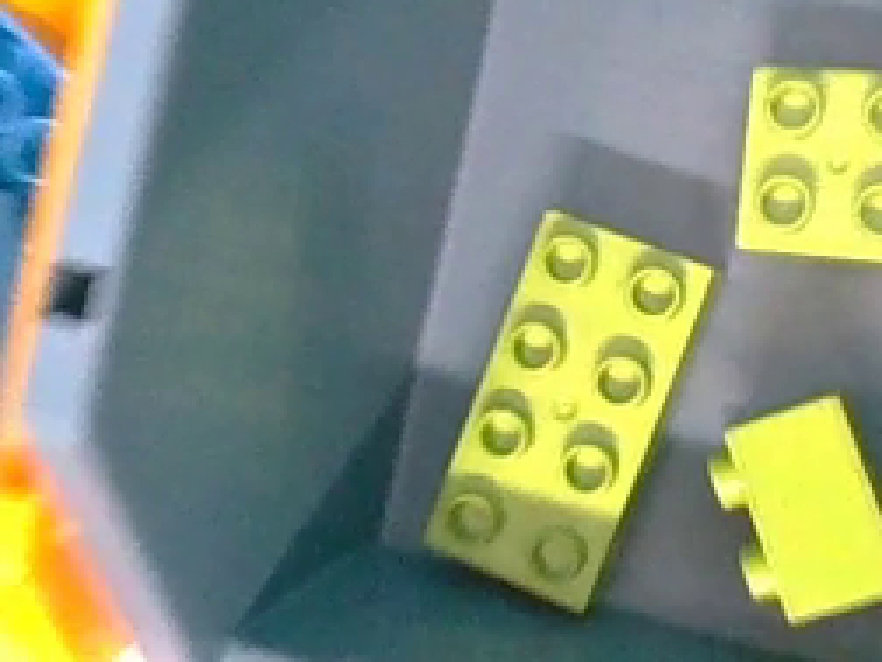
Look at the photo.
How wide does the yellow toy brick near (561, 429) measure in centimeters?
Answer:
Somewhere near 3 cm.
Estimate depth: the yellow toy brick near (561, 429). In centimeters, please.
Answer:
About 24 cm.
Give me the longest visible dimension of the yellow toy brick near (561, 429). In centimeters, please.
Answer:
I'd put the yellow toy brick near (561, 429) at 6 cm.
